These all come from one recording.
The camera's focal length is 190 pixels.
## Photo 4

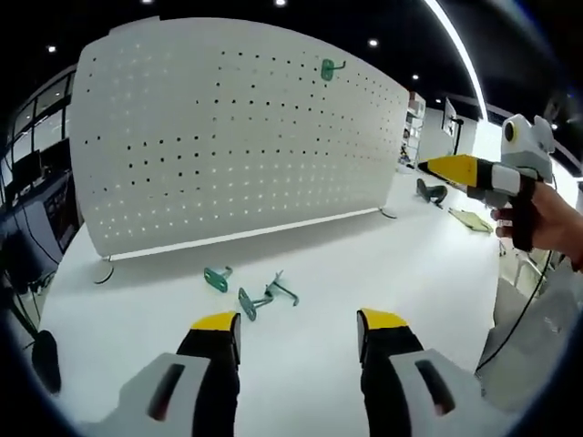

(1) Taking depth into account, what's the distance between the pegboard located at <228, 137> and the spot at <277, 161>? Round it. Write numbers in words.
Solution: Nine centimetres
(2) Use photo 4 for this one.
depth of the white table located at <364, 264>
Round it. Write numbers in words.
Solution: Thirty-one centimetres
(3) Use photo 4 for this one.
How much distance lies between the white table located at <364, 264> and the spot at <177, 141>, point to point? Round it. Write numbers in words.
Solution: Thirty-five centimetres
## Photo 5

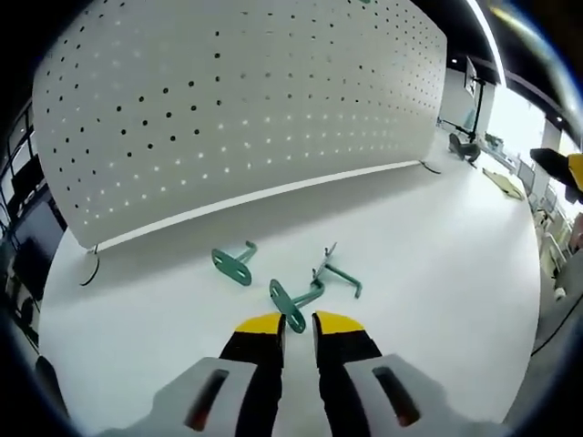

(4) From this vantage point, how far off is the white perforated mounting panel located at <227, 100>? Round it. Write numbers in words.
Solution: Fifteen centimetres
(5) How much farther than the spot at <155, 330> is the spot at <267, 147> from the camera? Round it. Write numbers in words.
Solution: Ten centimetres
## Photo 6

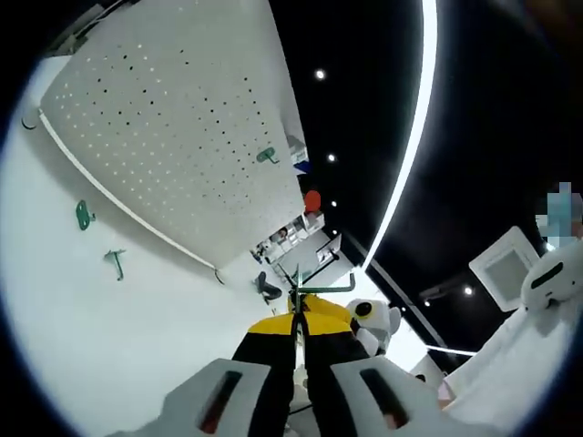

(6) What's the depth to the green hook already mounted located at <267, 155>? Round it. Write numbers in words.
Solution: Forty-one centimetres
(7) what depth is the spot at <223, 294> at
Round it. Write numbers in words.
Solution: Fifty-two centimetres
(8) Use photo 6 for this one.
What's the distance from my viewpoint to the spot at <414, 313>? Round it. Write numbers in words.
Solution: Four hundred ten centimetres
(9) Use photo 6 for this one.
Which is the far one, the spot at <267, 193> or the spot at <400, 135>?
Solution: The spot at <400, 135>
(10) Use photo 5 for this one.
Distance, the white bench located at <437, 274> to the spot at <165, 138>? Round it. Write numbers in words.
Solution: Thirty-one centimetres
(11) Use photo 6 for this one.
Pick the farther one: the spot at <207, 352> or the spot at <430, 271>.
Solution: The spot at <430, 271>
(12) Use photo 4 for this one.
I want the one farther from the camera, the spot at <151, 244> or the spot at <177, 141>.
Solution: The spot at <151, 244>
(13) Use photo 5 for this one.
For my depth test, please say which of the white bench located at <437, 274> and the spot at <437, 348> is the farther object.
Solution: The white bench located at <437, 274>
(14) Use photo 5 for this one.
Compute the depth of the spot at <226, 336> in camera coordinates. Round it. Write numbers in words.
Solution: Twelve centimetres
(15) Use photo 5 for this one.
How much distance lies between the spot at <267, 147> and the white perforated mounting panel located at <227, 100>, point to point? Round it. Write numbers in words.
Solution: Seven centimetres
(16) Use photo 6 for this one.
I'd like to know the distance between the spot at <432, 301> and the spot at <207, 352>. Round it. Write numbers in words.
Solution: Four hundred ninety-one centimetres
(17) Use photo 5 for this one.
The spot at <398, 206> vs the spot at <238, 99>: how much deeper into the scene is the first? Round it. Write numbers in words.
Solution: Nine centimetres
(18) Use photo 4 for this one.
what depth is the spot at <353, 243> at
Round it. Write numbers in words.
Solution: Thirty-seven centimetres
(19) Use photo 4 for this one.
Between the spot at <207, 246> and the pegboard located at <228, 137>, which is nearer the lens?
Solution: The pegboard located at <228, 137>
